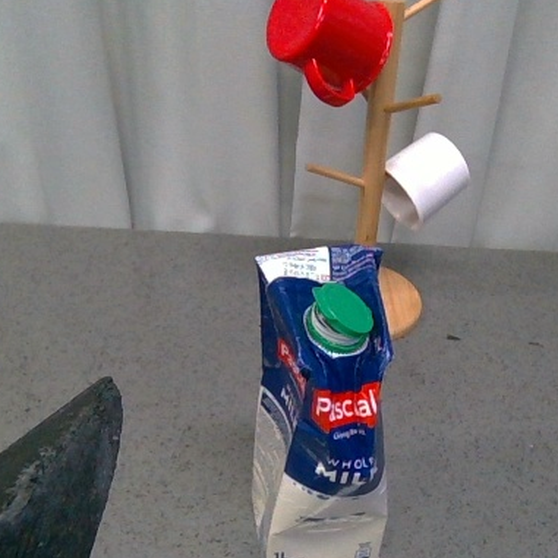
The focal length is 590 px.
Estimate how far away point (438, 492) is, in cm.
42.4
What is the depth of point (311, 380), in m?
0.262
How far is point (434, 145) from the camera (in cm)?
53.4
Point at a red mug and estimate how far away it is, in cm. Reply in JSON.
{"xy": [331, 34], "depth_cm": 40.3}
